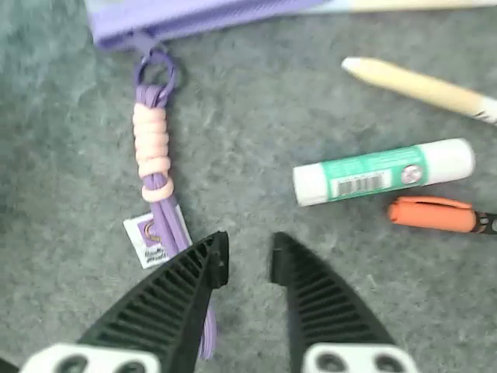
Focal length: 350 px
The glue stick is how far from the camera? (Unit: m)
around 0.167 m
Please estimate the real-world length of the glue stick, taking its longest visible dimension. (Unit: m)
around 0.087 m
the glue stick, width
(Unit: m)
around 0.019 m
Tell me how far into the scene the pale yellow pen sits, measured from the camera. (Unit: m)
around 0.172 m
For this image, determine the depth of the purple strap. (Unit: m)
around 0.173 m
